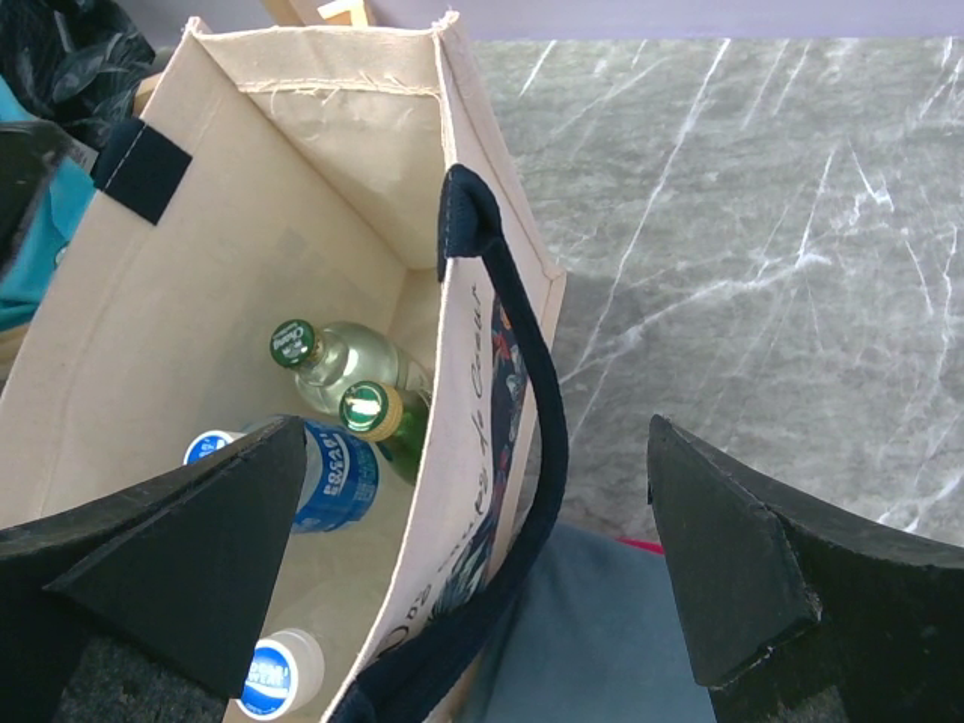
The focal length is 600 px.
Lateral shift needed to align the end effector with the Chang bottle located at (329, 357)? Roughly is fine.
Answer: Left by 0.09 meters.
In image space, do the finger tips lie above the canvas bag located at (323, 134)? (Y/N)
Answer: N.
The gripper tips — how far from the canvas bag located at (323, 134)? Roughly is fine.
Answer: 0.23 meters.
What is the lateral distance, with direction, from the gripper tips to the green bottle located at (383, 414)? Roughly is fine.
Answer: Left by 0.05 meters.
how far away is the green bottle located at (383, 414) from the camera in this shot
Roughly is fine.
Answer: 0.27 meters.
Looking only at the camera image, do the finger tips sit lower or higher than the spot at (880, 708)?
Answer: Higher.
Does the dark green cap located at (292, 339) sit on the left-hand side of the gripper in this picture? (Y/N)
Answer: Y.
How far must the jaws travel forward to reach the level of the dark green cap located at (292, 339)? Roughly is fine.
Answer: 0.13 meters.
